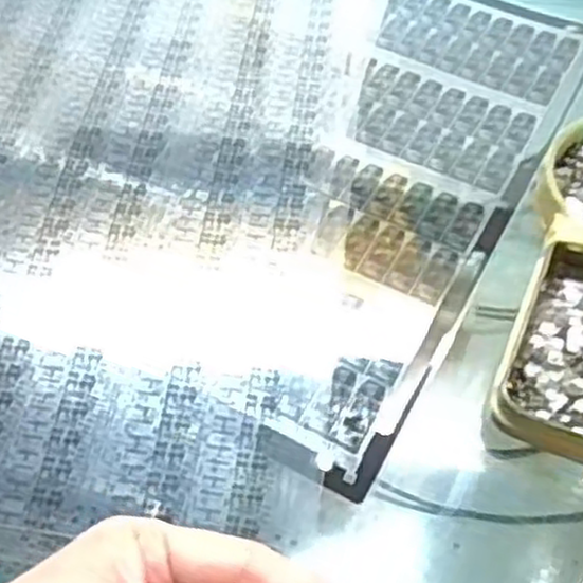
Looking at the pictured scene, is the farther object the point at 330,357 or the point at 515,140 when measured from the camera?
the point at 515,140

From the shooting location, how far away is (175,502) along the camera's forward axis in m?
0.280

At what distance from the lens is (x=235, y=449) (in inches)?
11.48

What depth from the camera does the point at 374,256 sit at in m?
0.339

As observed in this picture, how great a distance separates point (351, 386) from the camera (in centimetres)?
30.6

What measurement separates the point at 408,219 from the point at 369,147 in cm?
4.9

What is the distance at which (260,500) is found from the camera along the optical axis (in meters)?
0.280

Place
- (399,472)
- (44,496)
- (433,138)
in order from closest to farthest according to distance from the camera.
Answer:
(44,496)
(433,138)
(399,472)

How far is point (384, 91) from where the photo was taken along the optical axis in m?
0.405

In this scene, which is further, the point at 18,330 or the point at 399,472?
the point at 399,472

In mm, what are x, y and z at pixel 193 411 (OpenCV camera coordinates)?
(-38, 46, 299)

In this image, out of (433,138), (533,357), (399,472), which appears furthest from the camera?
(399,472)

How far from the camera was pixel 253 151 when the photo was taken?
373 mm

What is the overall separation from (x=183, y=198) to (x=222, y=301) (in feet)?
0.191

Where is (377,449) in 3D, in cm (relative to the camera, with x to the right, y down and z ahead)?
(3.0, 5.8, 29.3)

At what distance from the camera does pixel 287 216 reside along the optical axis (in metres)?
0.350

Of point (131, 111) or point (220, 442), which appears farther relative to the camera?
point (131, 111)

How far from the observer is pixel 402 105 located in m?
0.400

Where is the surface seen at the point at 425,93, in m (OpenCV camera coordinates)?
(0.066, -0.099, 0.407)

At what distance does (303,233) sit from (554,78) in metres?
0.171

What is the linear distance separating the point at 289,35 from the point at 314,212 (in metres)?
0.130

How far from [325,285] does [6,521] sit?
6.08 inches

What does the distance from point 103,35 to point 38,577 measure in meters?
0.318
